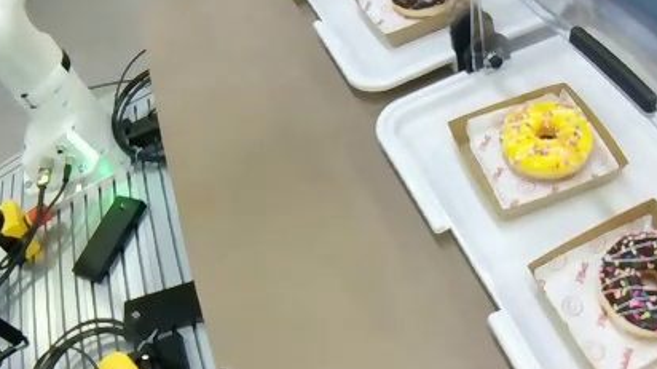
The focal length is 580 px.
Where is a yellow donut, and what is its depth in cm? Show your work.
Pixel: (547, 136)
Endpoints: (501, 141), (592, 141)
Size in pixels = 592 - 501 = 91 px
Real size ~ 9.2 cm
Distance = focal length * real size / size in pixels = 580 * 9.2 / 91 = 58.6 cm
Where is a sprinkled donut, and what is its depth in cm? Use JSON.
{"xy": [649, 275], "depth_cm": 43.6}
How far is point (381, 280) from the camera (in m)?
0.540
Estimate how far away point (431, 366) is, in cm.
48.4
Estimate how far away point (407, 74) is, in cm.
65.3
